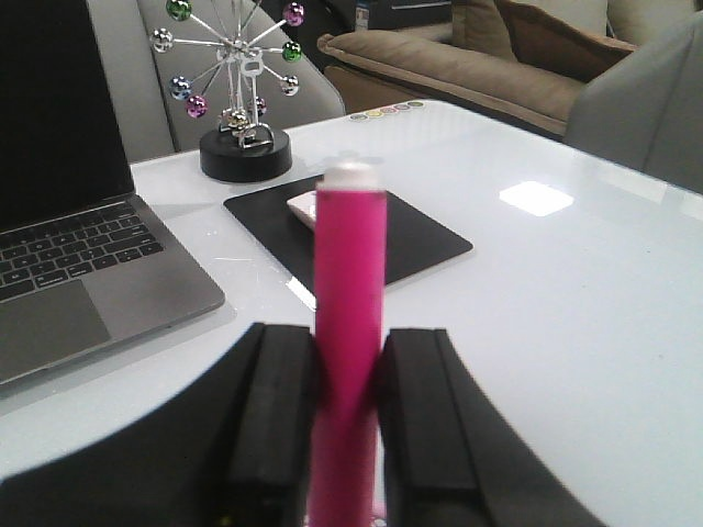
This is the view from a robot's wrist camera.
shallower of the spot at column 212, row 54 and the spot at column 330, row 270:
spot at column 330, row 270
the spot at column 352, row 201/the spot at column 91, row 382 farther from lens:
spot at column 91, row 382
the spot at column 188, row 334 to the spot at column 567, row 416 dist (centimeters):
26
distance camera to the spot at column 578, row 433 (centimeters):
33
line length the spot at column 352, row 201 to the spot at column 212, row 54 (centimeters):
79
the spot at column 188, row 334 z distance from camera (centimeters):
39
direct distance the spot at column 330, row 270–the spot at column 91, row 382 (centimeters):
30
lens-to-spot at column 567, row 416 distance (centimeters):
34
